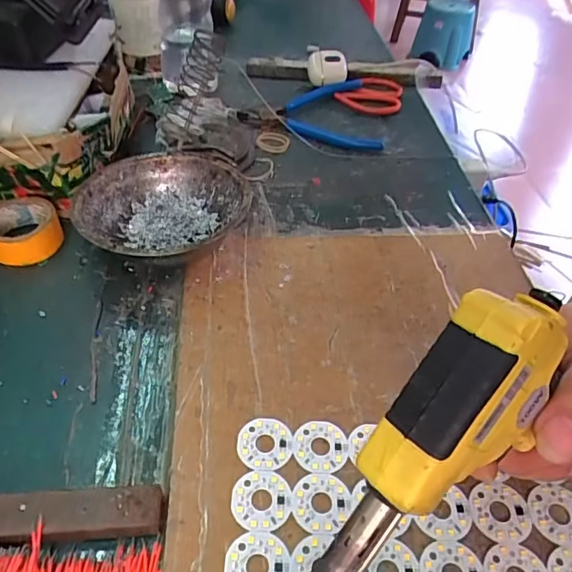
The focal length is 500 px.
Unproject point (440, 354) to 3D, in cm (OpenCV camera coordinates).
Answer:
(5.5, 2.5, 17.9)

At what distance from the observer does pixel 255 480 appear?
0.864ft

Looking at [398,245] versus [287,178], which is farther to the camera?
[287,178]

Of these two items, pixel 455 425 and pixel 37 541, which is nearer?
pixel 455 425

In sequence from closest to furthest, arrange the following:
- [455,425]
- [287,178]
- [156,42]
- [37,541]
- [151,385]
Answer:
[455,425]
[37,541]
[151,385]
[287,178]
[156,42]

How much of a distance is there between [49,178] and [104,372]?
17.1 cm

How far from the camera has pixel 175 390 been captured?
30.2 cm

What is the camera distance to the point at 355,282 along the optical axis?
37.2 cm

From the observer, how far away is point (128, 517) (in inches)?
9.34

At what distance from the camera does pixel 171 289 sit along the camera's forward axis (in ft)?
1.190

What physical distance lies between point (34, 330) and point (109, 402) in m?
0.081

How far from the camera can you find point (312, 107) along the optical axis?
56.1 cm

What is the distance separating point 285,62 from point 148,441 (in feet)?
1.658

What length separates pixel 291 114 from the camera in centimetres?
54.1

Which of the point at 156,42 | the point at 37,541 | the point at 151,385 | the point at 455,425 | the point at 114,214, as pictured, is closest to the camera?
the point at 455,425

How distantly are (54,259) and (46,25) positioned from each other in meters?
0.192

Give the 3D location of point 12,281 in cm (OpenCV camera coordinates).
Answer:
(-19.8, -0.3, 36.1)

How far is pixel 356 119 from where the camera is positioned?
0.554 meters

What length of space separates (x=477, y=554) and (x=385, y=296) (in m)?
0.175

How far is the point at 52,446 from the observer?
0.277 metres

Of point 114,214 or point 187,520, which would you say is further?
point 114,214

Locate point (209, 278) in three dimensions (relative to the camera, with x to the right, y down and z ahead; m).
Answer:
(-0.056, -0.005, 0.365)

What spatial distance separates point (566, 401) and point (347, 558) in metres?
0.106
